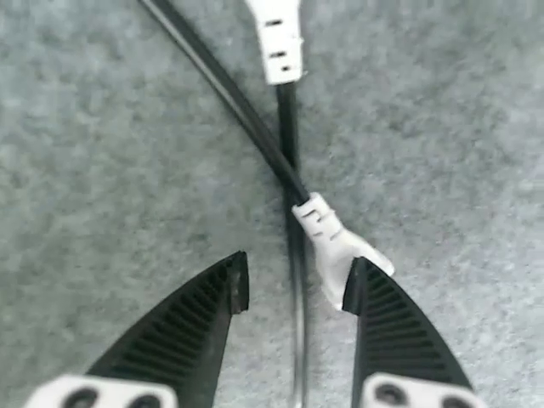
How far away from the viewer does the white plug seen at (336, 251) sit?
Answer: 4.8 in
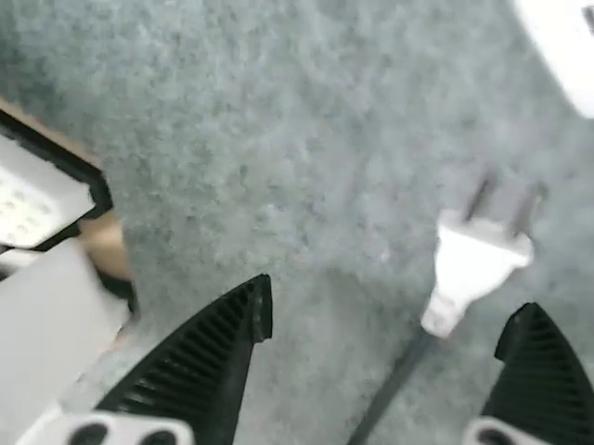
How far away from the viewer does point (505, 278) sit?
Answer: 4.9 in
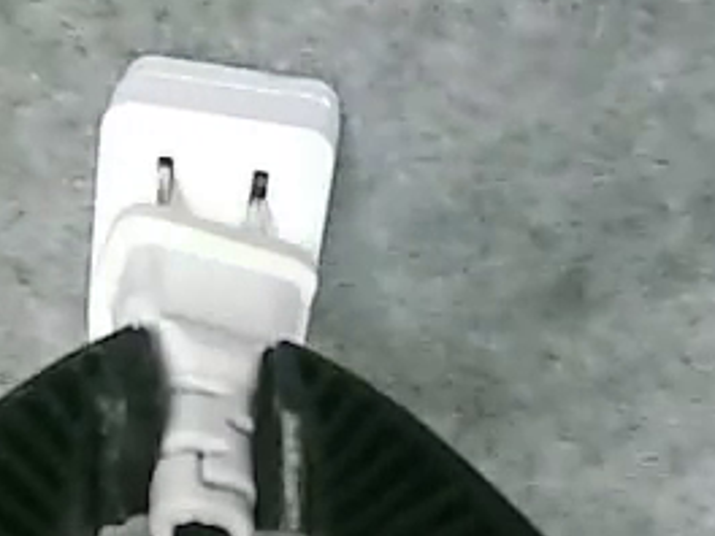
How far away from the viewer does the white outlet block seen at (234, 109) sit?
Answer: 6.0 in
